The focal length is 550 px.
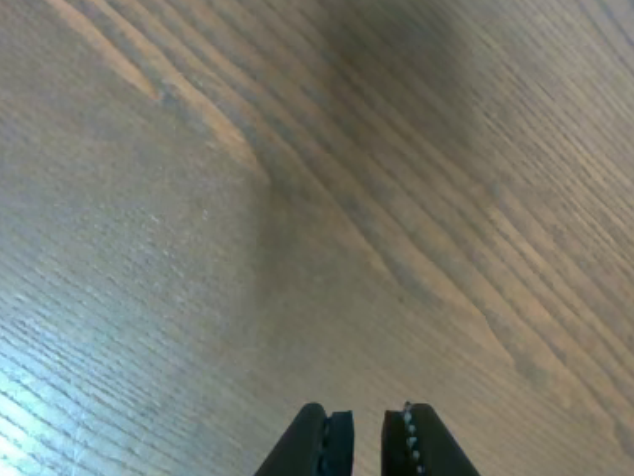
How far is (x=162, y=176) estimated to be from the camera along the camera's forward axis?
24.6cm

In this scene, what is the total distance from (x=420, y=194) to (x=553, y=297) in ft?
0.322

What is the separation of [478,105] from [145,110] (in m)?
0.166

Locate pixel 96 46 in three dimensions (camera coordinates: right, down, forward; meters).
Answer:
(-0.092, -0.081, 0.241)

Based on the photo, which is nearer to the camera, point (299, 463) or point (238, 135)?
point (299, 463)

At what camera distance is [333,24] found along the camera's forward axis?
26.8cm

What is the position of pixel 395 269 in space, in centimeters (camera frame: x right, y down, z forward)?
(4.0, 1.5, 27.1)

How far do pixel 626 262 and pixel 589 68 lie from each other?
117 millimetres

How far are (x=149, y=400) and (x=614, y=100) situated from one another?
301 mm

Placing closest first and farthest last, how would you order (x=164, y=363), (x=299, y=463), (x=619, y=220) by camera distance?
(x=299, y=463) → (x=164, y=363) → (x=619, y=220)

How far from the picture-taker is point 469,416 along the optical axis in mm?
278

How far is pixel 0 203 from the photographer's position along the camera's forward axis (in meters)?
0.230

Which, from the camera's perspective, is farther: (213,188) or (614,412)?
(614,412)

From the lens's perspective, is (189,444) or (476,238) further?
(476,238)

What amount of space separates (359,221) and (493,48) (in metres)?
0.124

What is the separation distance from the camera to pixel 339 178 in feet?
0.873

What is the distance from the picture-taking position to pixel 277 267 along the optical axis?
25.7 centimetres

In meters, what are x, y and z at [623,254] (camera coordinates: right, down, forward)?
(0.182, 0.009, 0.309)

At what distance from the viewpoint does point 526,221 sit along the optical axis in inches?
11.51

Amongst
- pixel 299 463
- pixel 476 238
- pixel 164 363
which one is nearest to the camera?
pixel 299 463

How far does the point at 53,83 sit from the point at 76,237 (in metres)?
0.064

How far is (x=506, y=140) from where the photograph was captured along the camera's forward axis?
29.1 centimetres

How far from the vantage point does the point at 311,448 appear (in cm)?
7.7
